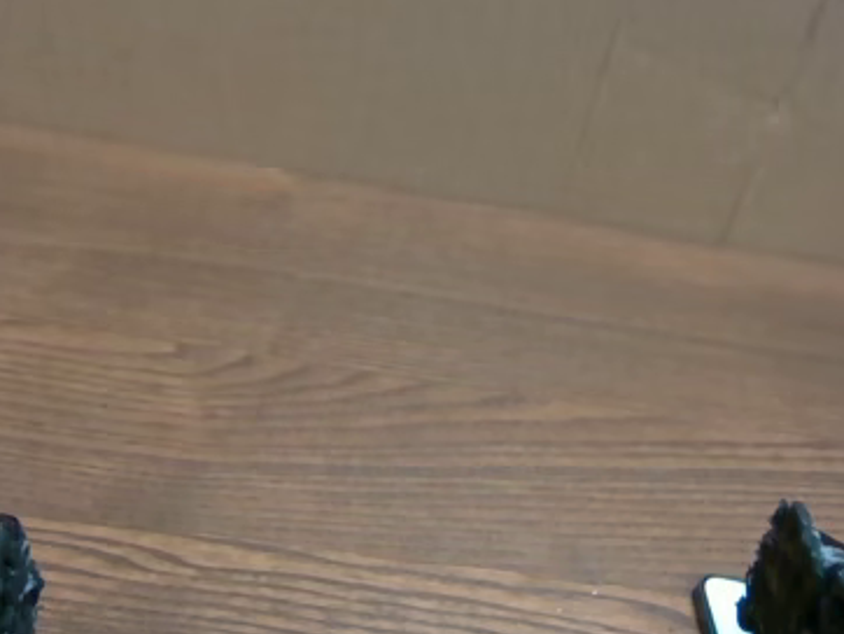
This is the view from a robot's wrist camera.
TCP lateral offset to the phone: right by 12.1 centimeters
